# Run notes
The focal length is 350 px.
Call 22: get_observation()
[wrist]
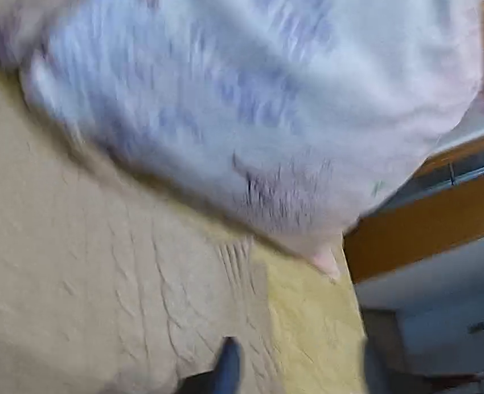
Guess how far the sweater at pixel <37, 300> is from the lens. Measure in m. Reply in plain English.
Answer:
The sweater at pixel <37, 300> sits about 0.155 m away.
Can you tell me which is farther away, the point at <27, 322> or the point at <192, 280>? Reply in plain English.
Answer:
I'd go with the point at <192, 280>.
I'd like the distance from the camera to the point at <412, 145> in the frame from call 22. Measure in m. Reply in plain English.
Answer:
Looks like 0.333 m.
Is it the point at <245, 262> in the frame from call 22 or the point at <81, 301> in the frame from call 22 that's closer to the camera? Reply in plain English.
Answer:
The point at <81, 301> in the frame from call 22 is in front.
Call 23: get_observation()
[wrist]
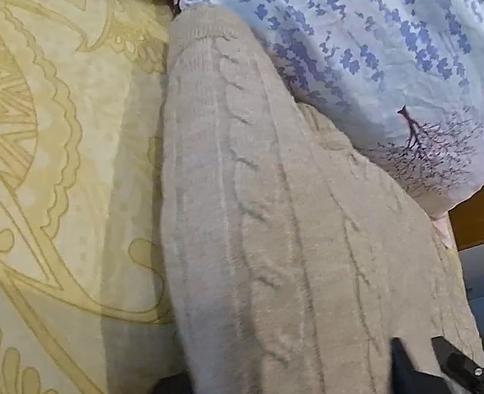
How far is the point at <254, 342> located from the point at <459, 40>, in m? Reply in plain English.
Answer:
approx 0.227 m
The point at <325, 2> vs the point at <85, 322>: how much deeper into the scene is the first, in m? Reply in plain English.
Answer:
Depth difference is 0.069 m.
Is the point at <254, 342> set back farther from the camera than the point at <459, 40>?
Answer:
Nope.
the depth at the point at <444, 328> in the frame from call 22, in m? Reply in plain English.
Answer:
3.600 m, roughly.
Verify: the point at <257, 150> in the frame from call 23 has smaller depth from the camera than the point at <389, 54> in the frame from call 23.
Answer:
Yep.
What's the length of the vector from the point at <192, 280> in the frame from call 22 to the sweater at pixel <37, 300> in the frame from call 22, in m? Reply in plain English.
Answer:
roughly 0.124 m
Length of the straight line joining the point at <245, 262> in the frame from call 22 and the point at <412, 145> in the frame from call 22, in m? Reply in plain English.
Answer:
Looks like 0.211 m.
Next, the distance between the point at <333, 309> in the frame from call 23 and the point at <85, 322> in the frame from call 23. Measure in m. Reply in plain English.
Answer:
Estimated: 0.077 m.
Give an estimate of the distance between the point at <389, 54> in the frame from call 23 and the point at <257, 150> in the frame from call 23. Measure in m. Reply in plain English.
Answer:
It's about 0.143 m.
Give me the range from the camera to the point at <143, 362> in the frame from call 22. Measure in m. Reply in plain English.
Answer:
The camera is 0.189 m from the point at <143, 362> in the frame from call 22.
